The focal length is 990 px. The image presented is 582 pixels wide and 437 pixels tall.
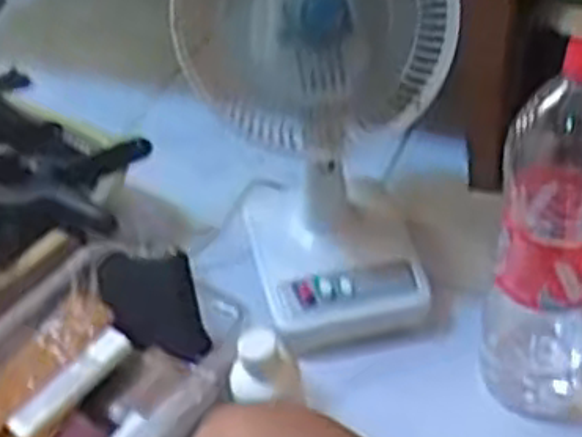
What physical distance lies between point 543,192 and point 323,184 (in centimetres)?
21.8

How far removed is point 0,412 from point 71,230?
17.4 cm

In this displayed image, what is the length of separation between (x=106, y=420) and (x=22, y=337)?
0.089 metres

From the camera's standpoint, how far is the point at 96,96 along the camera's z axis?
115.0 cm

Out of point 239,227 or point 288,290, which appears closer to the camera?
point 288,290

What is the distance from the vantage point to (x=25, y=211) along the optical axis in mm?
847

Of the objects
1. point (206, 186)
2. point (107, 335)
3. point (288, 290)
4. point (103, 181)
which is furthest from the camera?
point (206, 186)

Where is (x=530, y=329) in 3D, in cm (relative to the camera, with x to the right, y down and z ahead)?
(19.3, 9.0, 79.6)

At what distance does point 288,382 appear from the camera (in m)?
0.688

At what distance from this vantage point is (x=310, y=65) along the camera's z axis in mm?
781

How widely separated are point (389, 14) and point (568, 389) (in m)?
0.327

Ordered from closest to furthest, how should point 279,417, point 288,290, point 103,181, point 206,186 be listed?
point 279,417 < point 288,290 < point 103,181 < point 206,186

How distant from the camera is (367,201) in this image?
0.916 metres

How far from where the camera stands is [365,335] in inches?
33.28

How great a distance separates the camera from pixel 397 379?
0.841 meters

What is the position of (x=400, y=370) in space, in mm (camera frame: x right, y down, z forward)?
(93, 130, 844)

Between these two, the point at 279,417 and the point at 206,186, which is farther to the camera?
the point at 206,186

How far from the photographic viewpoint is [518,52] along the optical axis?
106.6 cm

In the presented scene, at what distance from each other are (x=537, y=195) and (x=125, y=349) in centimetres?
32.9

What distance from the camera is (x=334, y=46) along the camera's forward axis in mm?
755

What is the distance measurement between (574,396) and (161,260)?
0.346 m

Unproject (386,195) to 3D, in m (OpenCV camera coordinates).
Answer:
(0.089, -0.021, 0.924)

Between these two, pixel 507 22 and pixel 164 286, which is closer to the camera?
pixel 164 286
